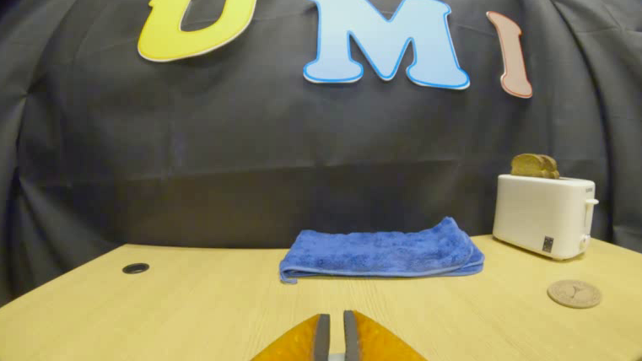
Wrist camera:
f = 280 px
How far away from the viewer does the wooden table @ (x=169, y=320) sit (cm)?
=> 27.7cm
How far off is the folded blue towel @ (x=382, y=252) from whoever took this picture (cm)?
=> 45.2cm
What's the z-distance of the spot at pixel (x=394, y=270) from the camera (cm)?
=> 41.5cm
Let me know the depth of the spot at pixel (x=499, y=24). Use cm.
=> 51.9cm
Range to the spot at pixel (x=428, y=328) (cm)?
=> 25.4cm
